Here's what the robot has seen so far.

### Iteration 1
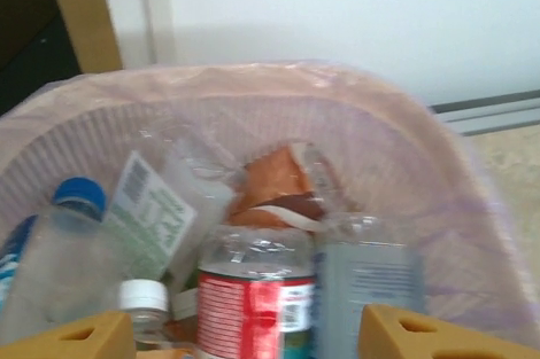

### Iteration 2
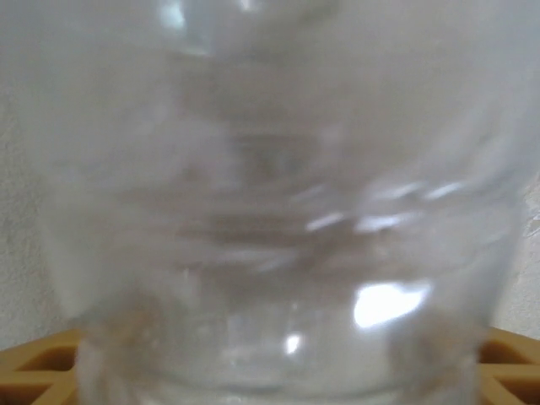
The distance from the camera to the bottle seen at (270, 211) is 8.8 centimeters.
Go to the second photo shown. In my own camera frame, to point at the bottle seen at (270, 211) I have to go up.
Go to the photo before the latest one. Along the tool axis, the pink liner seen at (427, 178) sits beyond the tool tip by 14.3 centimeters.

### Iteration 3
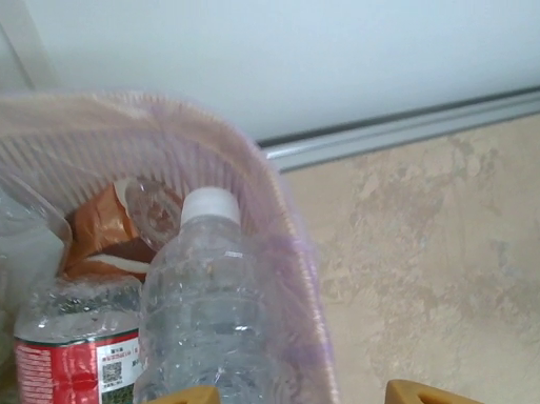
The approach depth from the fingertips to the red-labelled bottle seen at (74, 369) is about 7.3 centimeters.
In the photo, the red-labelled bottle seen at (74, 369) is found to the left of the gripper.
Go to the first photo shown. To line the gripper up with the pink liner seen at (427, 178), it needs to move 9.9 centimeters to the right.
